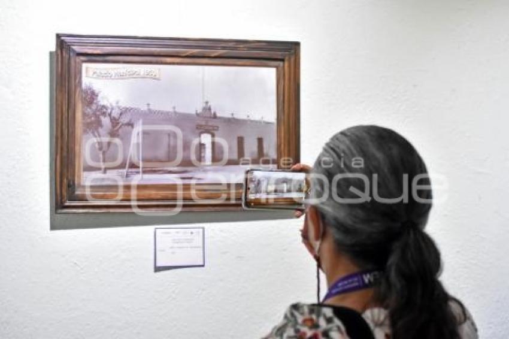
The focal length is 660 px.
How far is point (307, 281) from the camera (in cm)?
172.7
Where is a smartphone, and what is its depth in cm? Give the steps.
Pixel: (275, 189)
Edges: (243, 190), (309, 188)
Span in pixels = sqrt((309 - 243)^2 + (190 - 188)^2) = 66 px
Real span: about 15.1 cm
Distance = focal length * real span / span in pixels = 660 * 15.1 / 66 = 151.0 cm
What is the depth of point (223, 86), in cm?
168.8
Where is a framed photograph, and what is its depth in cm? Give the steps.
Pixel: (171, 120)
Edges: (54, 138), (299, 102)
Span in pixels = sqrt((299 - 54)^2 + (138 - 102)^2) = 248 px
Real span: about 62.7 cm
Distance = focal length * real span / span in pixels = 660 * 62.7 / 248 = 166.9 cm
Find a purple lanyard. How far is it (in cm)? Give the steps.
Pixel: (353, 282)
Edges: (321, 300), (381, 272)
Span in pixels = sqrt((381 - 321)^2 + (300 - 272)^2) = 66 px
Real span: about 11.2 cm
Distance = focal length * real span / span in pixels = 660 * 11.2 / 66 = 112.0 cm
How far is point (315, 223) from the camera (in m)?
1.150
